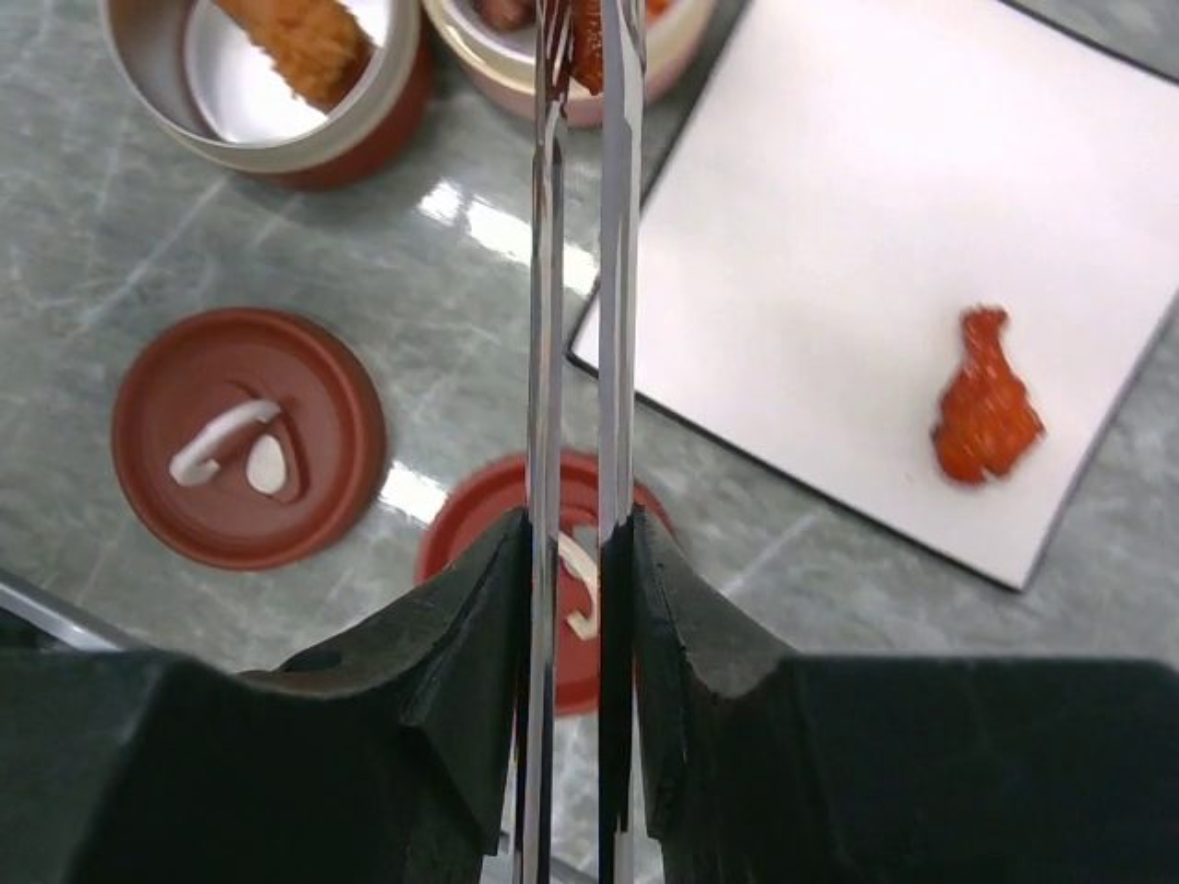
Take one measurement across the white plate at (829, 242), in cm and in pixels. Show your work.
Physical size: about 21.5 cm
Edge pixels: (679, 127), (1142, 359)
Size in pixels = sqrt((1142 - 679)^2 + (359 - 127)^2) = 518 px
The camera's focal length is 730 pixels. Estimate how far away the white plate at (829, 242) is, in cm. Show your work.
Depth = focal length * physical size / size in pixels = 730 * 21.5 / 518 = 30.3 cm
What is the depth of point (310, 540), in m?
0.310
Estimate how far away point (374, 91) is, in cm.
26.7
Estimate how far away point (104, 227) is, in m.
0.324
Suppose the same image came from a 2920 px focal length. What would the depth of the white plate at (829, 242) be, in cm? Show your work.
Depth = focal length * physical size / size in pixels = 2920 * 21.5 / 518 = 121.2 cm
